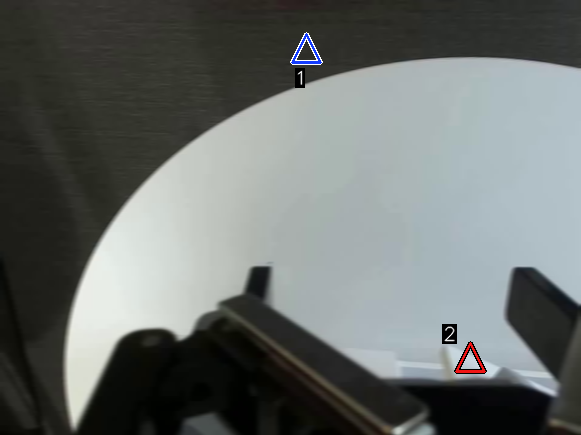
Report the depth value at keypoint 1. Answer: around 1.132 meters
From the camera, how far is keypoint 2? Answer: around 0.314 meters
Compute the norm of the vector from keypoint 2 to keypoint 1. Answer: around 0.980 meters
